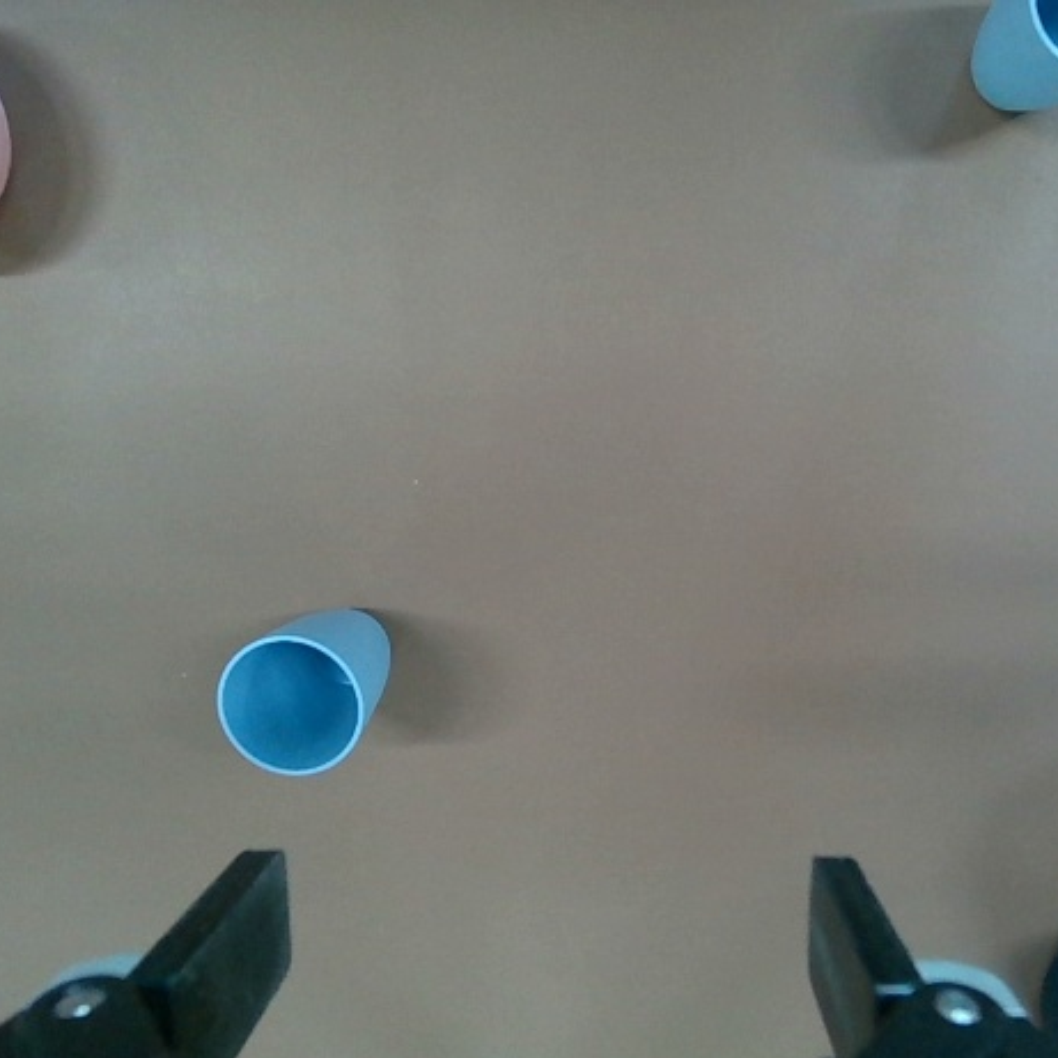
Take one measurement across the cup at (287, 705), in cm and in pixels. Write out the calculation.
Actual span ≈ 10.1 cm
Edges: (227, 736), (389, 655)
Span in the image = √((389 − 227)² + (736 − 655)²) = 181 px
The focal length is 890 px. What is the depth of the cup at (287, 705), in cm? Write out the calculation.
Depth = focal length × actual span / span in the image = 890 × 10.1 / 181 = 49.7 cm
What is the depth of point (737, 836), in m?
0.591
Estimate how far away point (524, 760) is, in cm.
58.3
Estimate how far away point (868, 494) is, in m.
0.544
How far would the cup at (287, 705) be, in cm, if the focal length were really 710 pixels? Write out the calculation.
Depth = focal length × actual span / span in the image = 710 × 10.1 / 181 = 39.6 cm
